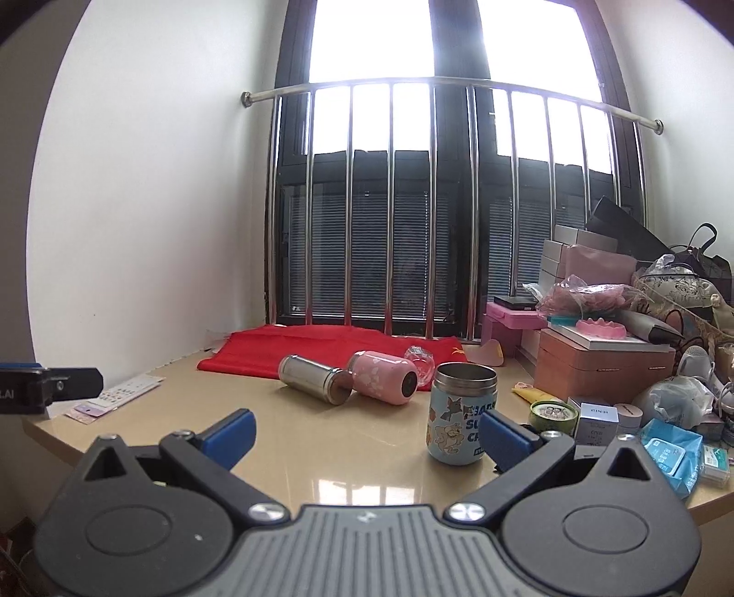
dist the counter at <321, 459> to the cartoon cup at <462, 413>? 19.2 centimeters.
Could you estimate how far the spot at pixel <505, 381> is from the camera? 71.8 centimeters.
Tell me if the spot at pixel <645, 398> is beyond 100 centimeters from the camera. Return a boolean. False
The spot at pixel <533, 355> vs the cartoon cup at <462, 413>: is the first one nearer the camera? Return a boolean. False
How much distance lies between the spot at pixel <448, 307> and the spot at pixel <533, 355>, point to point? 41.4 centimeters.
